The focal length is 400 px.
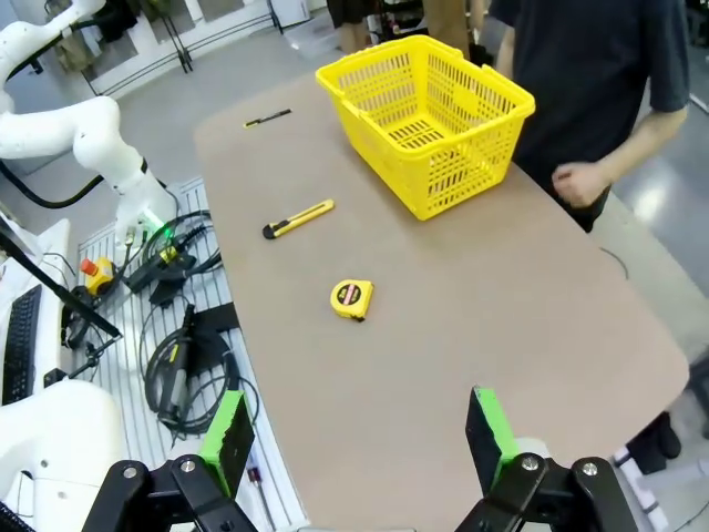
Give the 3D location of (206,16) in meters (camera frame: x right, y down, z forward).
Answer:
(-1.492, -2.621, 3.284)

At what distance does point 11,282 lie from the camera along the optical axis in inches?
38.44

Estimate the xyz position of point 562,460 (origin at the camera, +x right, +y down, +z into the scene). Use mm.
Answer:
(270, 240, 436)

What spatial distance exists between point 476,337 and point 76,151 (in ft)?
2.923

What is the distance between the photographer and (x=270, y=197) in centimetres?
80.6

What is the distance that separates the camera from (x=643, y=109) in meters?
2.112

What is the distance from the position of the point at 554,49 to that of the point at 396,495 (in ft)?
2.658

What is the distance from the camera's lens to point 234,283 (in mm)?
700

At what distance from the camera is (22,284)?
0.956 meters

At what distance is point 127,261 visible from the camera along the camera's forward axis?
93.9 centimetres

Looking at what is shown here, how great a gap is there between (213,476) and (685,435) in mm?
1700

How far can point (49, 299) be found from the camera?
0.899 metres

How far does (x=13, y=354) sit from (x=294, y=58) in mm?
3076

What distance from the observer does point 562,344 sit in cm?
52.4

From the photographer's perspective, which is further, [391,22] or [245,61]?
[245,61]

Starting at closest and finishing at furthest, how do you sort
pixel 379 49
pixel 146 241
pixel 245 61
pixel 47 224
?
pixel 379 49, pixel 146 241, pixel 47 224, pixel 245 61

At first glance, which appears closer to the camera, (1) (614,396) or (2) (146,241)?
(1) (614,396)

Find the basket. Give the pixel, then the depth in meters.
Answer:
[465, 166], 0.605 meters
